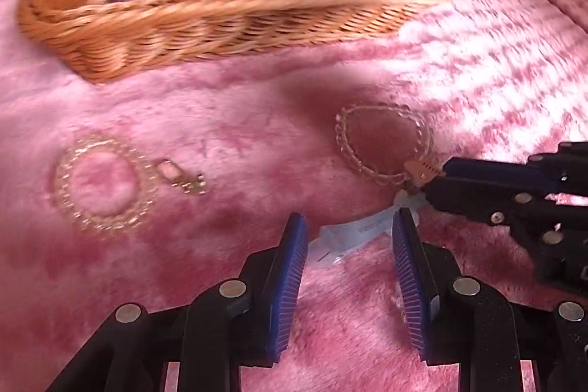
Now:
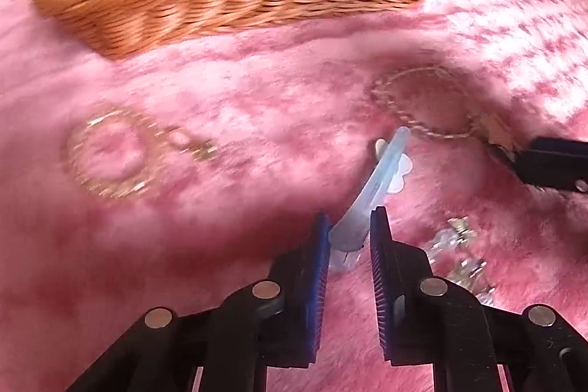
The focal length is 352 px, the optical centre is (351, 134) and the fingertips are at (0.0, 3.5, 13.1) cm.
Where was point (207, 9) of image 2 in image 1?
[192, 37]
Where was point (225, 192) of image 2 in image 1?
[217, 226]
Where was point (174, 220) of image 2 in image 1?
[169, 254]
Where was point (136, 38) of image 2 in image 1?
[120, 63]
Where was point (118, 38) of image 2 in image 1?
[103, 64]
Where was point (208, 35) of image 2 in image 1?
[191, 61]
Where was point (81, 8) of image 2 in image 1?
[71, 35]
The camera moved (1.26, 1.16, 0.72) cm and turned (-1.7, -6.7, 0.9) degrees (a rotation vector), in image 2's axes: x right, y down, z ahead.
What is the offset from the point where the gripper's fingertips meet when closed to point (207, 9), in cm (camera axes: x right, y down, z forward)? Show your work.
In image 1: (192, 37)
Lens distortion: large, but it mostly cancels out here
With the camera's turn undone = (192, 37) rotated by (1.7, 6.7, -0.9) degrees = (237, 32)
Parallax in x = 237 - 207 = 30 px
Pixels from centre = 237 - 351 = -114 px
Depth = (focal length * move right - pixels from centre * move ahead) / parallax = (352 * 1.26 - (-114) * 0.72) / 30 = (443.52 - (-82.08)) / 30 = 525.6 / 30 = 17.5 cm
Right of the camera: about -8.0 cm
Down from the camera: about -7.0 cm
Offset = (right, down, depth) - fingertips = (-8.0, -7.0, 17.5) - (0.0, 3.5, 13.1) = (-8.0, -10.5, 4.4) cm
Would the fingertips close on that exact spot? no
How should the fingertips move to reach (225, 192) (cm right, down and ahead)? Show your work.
In image 1: (217, 226)
Lens distortion: large, but it mostly cancels out here
With the camera's turn undone = (217, 226) rotated by (1.7, 6.7, -0.9) degrees = (264, 214)
Parallax in x = 264 - 225 = 39 px
Pixels from centre = 264 - 351 = -87 px
Depth = (focal length * move right - pixels from centre * move ahead) / parallax = (352 * 1.26 - (-87) * 0.72) / 39 = (443.52 - (-62.64)) / 39 = 506.16 / 39 = 13.0 cm
Right of the camera: about -4.9 cm
Down from the camera: about 2.2 cm
Offset = (right, down, depth) - fingertips = (-4.9, 2.2, 13.0) - (0.0, 3.5, 13.1) = (-4.9, -1.3, -0.1) cm
Would the fingertips close on that exact spot? maybe
